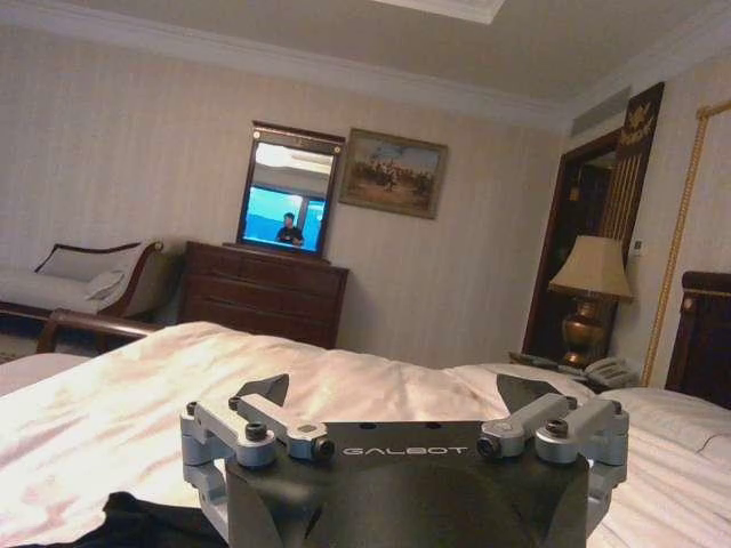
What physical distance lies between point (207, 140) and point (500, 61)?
2255 mm

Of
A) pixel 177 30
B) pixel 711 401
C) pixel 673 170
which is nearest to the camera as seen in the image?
pixel 711 401

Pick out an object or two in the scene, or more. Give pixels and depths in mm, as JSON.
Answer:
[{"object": "black T-shirt", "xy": [133, 518], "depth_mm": 505}]

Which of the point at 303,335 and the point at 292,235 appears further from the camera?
the point at 292,235

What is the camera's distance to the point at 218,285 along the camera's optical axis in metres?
3.127

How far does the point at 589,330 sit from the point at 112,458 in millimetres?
2324

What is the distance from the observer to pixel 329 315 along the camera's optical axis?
3176 mm

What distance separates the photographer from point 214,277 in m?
3.123

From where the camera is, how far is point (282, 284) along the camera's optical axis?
10.323 feet

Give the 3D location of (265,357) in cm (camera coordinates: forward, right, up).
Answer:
(139.9, -31.7, -24.0)

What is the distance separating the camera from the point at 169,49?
3483mm

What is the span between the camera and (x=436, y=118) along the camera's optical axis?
3.609 m

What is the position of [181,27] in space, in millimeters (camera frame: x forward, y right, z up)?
(3451, -1440, 1947)

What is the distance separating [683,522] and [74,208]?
4.058 m

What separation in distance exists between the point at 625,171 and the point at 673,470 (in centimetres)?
229.4

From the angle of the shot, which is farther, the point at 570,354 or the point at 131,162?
the point at 131,162

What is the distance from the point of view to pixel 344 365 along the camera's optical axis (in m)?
1.493

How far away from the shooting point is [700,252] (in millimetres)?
2018
